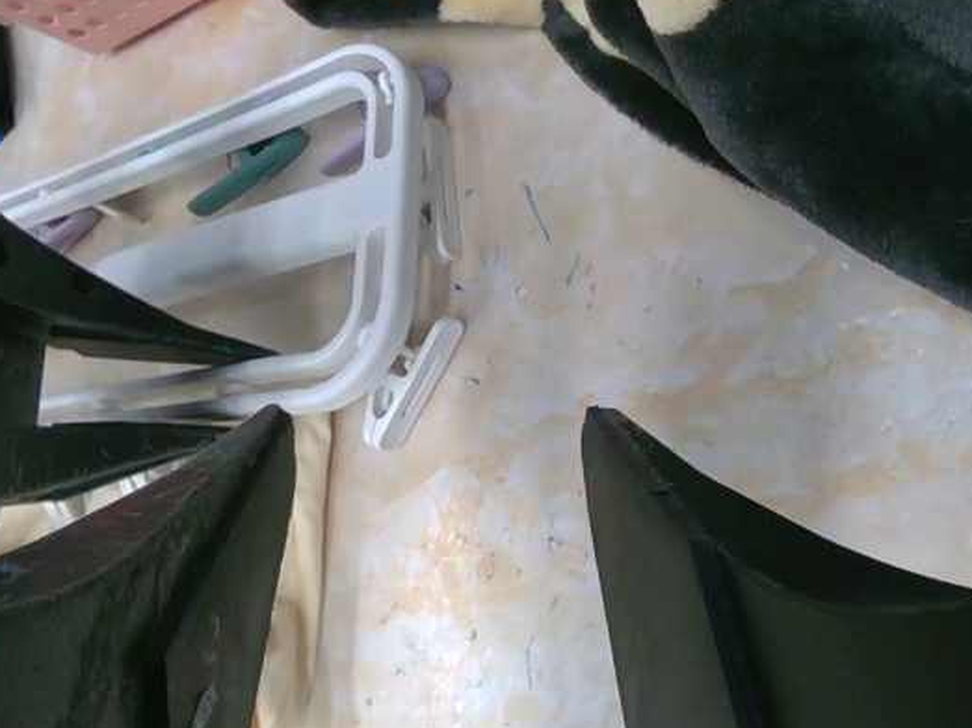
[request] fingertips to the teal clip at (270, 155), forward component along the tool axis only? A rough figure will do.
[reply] 7in
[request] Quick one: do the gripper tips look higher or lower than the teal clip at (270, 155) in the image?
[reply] Lower
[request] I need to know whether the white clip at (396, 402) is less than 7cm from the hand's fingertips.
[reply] Nope
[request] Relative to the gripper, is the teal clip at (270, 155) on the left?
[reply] Yep
